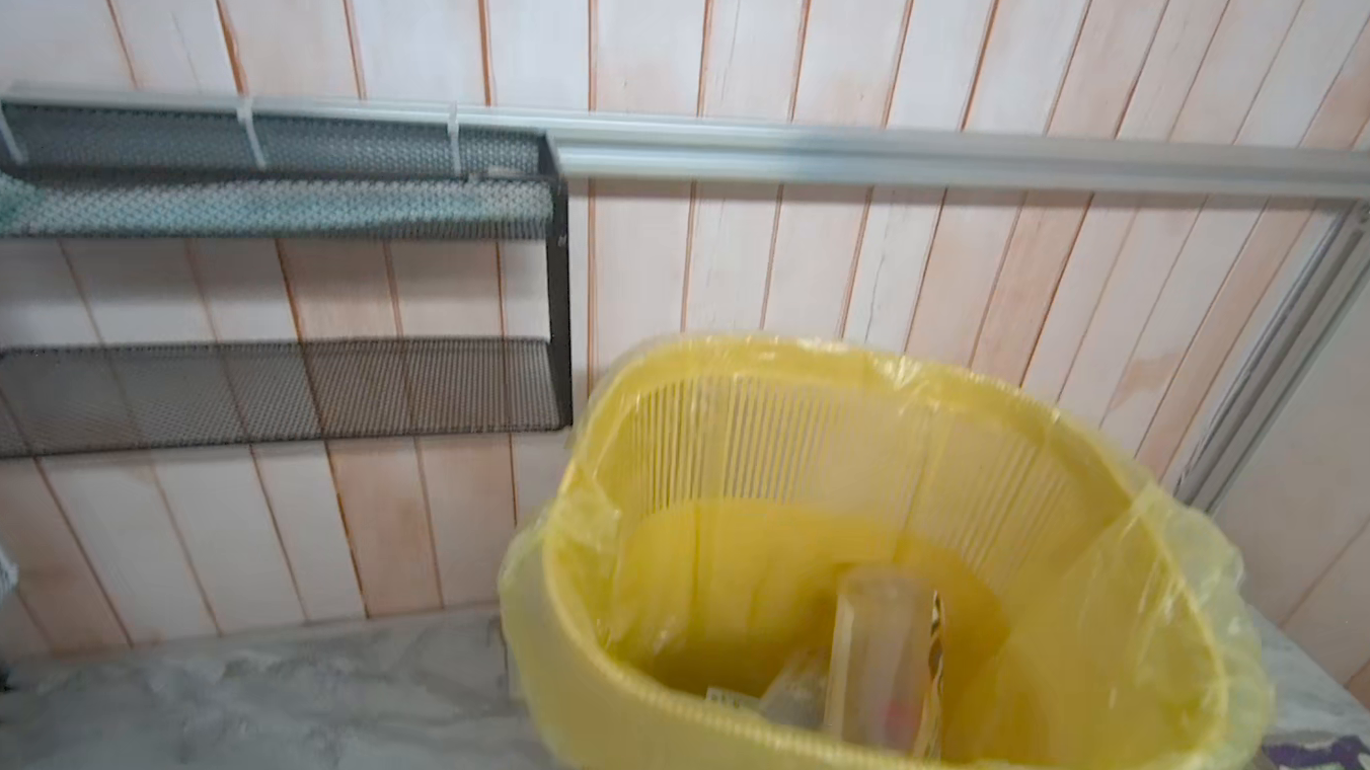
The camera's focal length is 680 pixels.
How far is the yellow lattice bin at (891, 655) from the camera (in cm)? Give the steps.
Physical span ~ 26.1 cm
Edge pixels: (559, 757), (1233, 550)
Apparent span = sqrt((1233 - 559)**2 + (757 - 550)**2) = 705 px
Distance = focal length * physical span / apparent span = 680 * 26.1 / 705 = 25.2 cm
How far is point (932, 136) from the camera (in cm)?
47.1
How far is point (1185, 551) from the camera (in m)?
0.260
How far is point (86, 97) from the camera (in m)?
0.352
